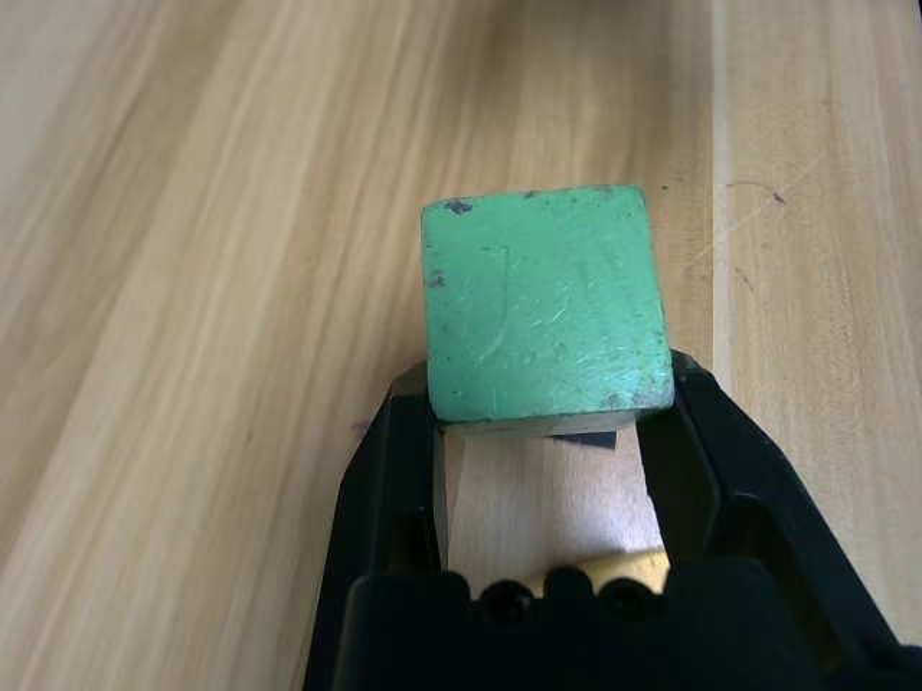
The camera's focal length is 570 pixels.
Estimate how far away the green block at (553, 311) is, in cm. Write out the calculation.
True size: about 4.2 cm
Endpoints: (426, 322), (661, 303)
Size in the image = sqrt((661 - 426)^2 + (322 - 303)^2) = 236 px
Depth = focal length * true size / size in the image = 570 * 4.2 / 236 = 10.1 cm
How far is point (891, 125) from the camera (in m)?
0.24
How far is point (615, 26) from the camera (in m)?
0.26
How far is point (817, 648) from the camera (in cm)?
6.6
